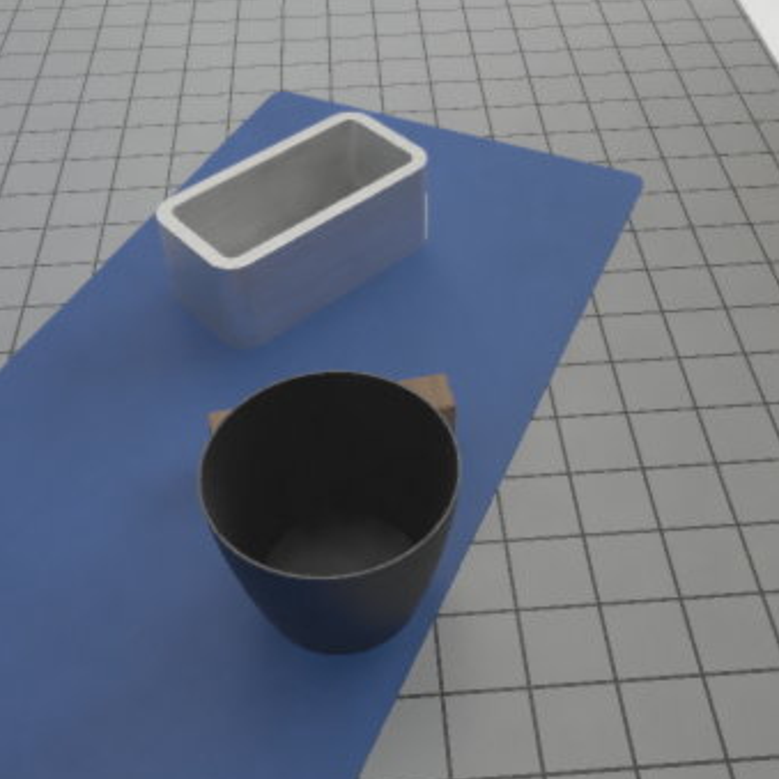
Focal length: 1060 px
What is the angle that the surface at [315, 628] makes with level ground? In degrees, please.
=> 78
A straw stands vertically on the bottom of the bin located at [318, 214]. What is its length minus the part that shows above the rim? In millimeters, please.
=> 47
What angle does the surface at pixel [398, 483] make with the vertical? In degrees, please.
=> 13
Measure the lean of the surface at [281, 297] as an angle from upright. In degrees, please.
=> 0
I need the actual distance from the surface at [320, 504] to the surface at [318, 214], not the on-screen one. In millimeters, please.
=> 150
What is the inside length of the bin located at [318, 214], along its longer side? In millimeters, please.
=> 121
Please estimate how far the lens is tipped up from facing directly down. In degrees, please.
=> 42
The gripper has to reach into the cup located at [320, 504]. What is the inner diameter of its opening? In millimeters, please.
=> 94
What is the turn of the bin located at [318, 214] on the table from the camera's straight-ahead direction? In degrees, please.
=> 50
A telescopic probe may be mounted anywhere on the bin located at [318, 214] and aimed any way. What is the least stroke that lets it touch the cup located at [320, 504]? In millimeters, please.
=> 100
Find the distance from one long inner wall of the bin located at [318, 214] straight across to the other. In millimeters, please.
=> 55
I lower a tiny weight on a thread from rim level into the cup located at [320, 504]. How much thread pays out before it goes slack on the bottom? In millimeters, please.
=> 74
